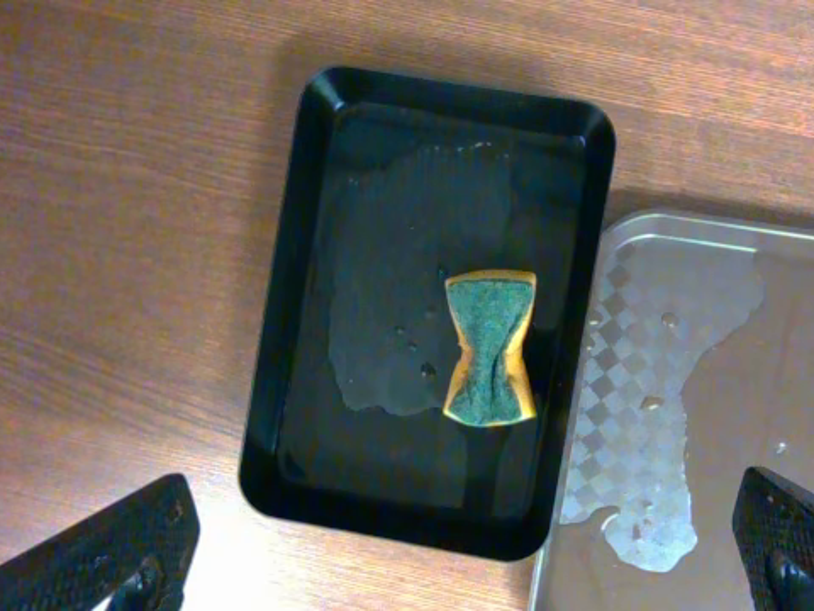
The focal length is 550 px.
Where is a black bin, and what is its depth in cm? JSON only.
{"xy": [290, 341], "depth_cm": 35.7}
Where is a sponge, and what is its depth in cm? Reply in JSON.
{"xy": [489, 347], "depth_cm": 33.0}
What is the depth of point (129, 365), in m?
0.370
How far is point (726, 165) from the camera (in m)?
0.353
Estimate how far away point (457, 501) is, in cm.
35.8
